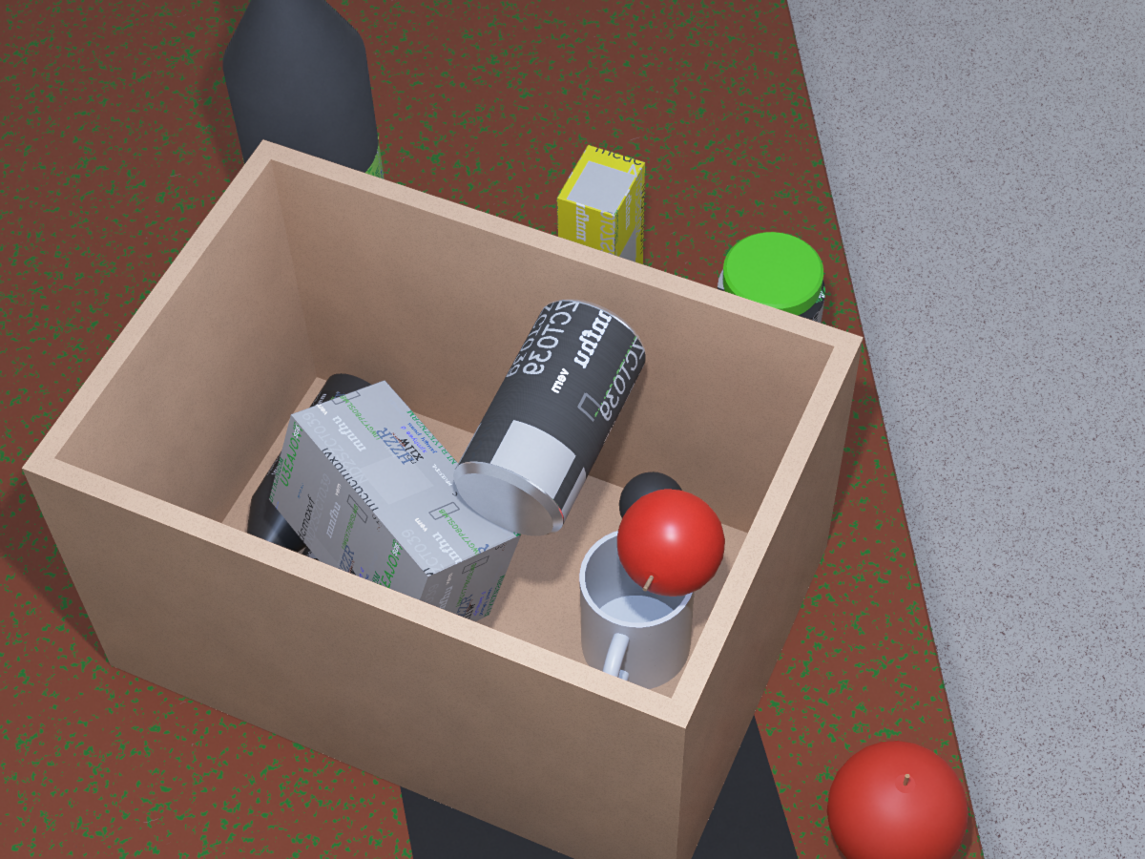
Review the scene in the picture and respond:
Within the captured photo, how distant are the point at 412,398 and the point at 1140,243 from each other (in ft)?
4.850

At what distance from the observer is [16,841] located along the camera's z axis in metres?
1.130

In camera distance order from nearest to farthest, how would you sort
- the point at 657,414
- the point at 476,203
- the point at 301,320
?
the point at 657,414
the point at 301,320
the point at 476,203

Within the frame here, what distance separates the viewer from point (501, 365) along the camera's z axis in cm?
120.9

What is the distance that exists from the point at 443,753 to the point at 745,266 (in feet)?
1.157

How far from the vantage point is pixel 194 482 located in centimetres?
119.1

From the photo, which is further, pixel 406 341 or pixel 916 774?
pixel 406 341

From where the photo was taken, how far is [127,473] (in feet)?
3.621

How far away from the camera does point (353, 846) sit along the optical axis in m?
1.125

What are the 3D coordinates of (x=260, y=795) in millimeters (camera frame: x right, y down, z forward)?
(-187, 219, 1145)

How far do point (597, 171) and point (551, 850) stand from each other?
40.8 cm

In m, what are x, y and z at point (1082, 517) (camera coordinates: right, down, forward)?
(0.597, 0.103, 2.240)

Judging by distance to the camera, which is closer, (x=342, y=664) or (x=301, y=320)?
(x=342, y=664)

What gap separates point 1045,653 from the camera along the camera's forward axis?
2138mm

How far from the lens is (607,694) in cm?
93.3

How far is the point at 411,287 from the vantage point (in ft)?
3.885

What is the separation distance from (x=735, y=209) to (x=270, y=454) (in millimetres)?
389
